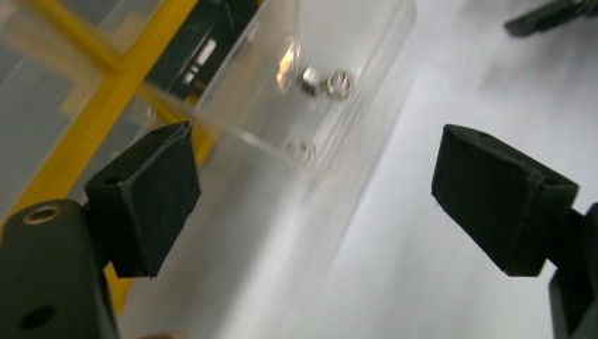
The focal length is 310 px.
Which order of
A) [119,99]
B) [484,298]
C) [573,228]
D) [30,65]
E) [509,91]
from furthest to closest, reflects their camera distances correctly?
[509,91], [484,298], [119,99], [30,65], [573,228]

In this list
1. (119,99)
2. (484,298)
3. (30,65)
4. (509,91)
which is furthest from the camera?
(509,91)

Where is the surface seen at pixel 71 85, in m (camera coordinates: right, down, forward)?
(-0.096, -0.036, 0.128)

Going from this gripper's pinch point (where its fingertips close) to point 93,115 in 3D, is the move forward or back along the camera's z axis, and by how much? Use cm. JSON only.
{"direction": "forward", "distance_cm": 3.0}

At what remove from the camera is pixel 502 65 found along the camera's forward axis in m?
0.273

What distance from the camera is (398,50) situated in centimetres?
28.0

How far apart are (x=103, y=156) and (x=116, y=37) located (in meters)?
0.056

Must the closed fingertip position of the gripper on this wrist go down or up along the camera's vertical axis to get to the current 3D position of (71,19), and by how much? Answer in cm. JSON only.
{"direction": "up", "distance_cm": 5.2}

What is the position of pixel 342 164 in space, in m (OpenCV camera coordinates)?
(0.036, -0.004, 0.256)

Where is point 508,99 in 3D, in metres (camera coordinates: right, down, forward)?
(0.183, -0.061, 0.266)

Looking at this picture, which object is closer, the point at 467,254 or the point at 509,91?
the point at 467,254

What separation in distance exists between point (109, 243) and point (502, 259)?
9.7 centimetres

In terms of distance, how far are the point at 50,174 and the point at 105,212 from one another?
0.092 meters

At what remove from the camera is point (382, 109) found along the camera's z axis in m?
0.266

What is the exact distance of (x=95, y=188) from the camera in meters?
0.066

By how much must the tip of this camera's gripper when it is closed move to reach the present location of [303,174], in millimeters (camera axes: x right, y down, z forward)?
(-1, 9, 147)

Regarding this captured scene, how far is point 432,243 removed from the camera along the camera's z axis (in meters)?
0.239

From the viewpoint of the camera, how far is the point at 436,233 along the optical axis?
0.791ft

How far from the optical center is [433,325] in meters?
0.225

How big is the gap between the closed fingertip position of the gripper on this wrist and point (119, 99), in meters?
0.100

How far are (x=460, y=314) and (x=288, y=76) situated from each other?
237mm

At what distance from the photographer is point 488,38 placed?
0.919ft

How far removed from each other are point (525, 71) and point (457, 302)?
210 millimetres

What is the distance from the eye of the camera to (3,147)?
118mm

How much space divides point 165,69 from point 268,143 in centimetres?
10.5

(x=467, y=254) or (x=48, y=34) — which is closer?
(x=48, y=34)

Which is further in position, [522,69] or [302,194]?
[522,69]
